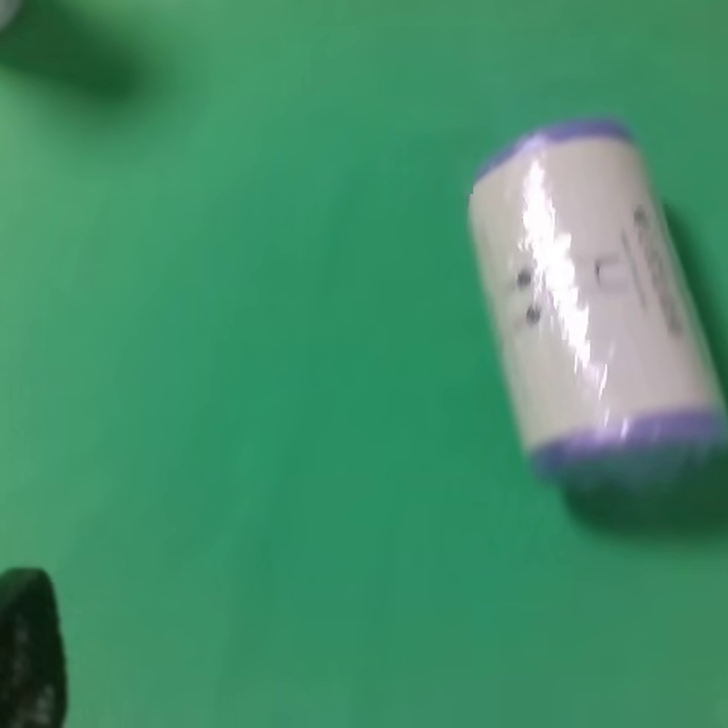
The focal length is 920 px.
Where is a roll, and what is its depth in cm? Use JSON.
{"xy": [616, 401], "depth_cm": 27.2}
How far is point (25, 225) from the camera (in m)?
0.388
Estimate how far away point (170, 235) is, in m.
0.377
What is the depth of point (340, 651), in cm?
31.9
